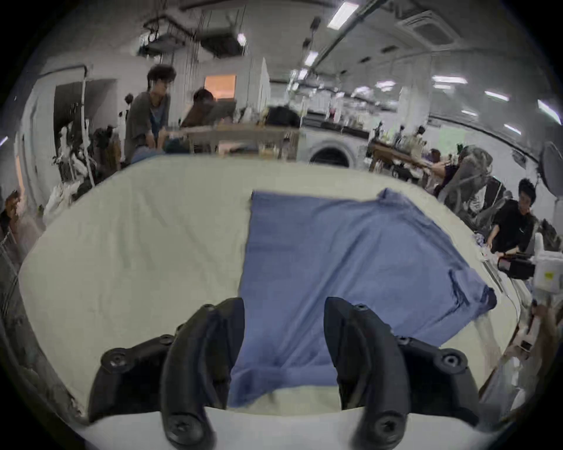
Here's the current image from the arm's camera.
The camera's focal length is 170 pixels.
Check: the surface at [312, 221] nearer than 30 cm to camera? Yes or no? no
If I drew a straight line from the surface at [395, 294] to the surface at [179, 174], how long would it be? No need to be exact. 79 cm
Is the surface at [179, 174] nearer the camera than the surface at [371, 148] is? Yes or no? yes
Need the camera-distance difference: the surface at [338, 199] minus the surface at [288, 244]. No need to be exact. 18 cm
camera distance: the surface at [395, 294] less than the surface at [353, 159]? Yes or no? yes
